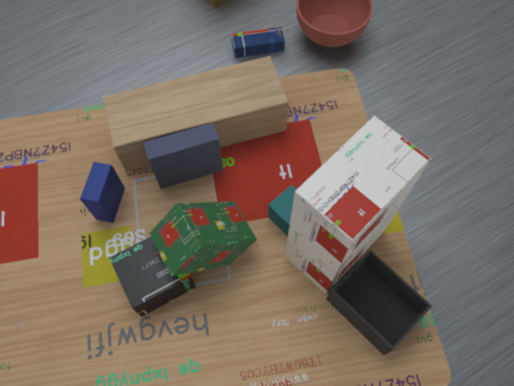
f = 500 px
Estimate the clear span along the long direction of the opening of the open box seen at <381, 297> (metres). Approx. 0.072 meters
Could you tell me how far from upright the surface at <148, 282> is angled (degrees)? Approx. 90°
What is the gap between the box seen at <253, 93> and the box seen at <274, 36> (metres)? Approx. 0.051 meters
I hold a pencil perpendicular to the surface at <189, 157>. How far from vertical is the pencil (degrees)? Approx. 90°
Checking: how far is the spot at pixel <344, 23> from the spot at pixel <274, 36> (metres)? Approx. 0.100 meters
